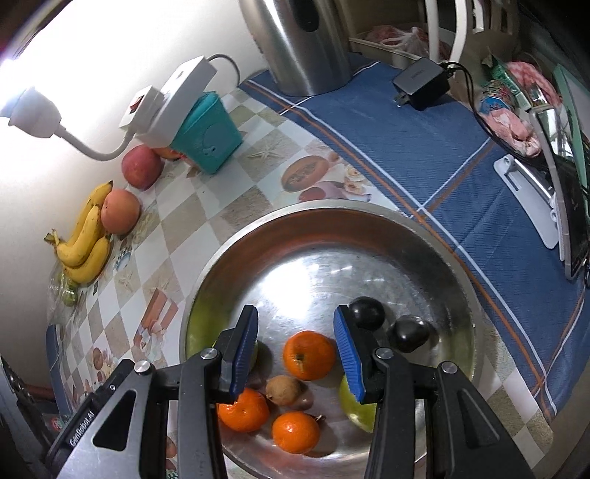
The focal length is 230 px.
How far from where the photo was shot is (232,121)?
0.785 ft

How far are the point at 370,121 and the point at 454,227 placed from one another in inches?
5.99

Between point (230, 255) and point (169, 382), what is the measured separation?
0.129 meters

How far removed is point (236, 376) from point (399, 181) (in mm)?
201

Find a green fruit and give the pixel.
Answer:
(354, 405)

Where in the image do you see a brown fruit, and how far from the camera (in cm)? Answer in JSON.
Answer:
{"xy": [284, 391], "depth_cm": 14.0}

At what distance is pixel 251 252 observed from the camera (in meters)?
0.187

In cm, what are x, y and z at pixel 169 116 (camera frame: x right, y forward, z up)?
(-12.2, 16.8, 13.5)

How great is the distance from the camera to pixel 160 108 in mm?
159

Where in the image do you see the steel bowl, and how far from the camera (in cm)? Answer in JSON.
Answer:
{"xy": [332, 210], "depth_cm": 16.3}

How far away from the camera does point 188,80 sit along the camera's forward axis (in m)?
0.164

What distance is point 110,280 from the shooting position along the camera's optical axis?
27.7 cm

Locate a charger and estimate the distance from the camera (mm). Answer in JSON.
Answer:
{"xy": [422, 83], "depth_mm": 172}

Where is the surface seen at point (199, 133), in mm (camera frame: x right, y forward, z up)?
(-104, 210, 132)

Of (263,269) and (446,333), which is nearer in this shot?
(446,333)

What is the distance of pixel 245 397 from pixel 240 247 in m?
0.121

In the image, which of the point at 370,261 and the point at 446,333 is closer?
the point at 446,333

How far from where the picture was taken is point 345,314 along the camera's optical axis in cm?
10.3

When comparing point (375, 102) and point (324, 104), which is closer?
point (375, 102)

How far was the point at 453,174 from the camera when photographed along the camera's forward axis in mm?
171

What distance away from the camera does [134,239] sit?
0.927 feet
